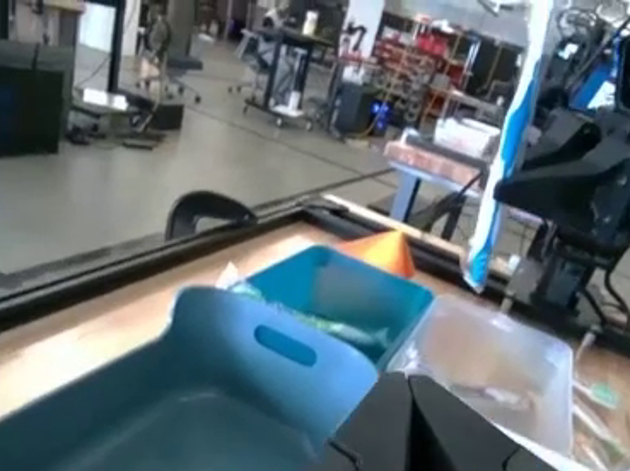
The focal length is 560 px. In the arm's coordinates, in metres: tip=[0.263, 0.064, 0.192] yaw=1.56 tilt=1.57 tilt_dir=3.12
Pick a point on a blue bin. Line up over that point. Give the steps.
Blue bin: pixel (188, 429)
Where the gripper would land: below the picture
Offset right in the picture ≈ -0.070 m
Offset up in the picture ≈ 0.209 m
Picture right, in the arm's axes = (cos(yaw), sin(yaw)) = (cos(1.56), sin(1.56)) = (0.011, 1.000)
Picture up, in the arm's axes = (-sin(yaw), cos(yaw)) = (-1.000, 0.011)
Move = offset right * picture right + offset up * picture up = -0.070 * (0.011, 1.000) + 0.209 * (-1.000, 0.011) = (-0.210, -0.068) m
New position = tip + move = (0.263, 0.064) + (-0.210, -0.068) = (0.053, -0.004) m
Length of the move = sqrt((-0.210)^2 + (-0.068)^2) = 0.221 m
Lined up to begin with (within 0.02 m)? 0.221 >= 0.02, so no
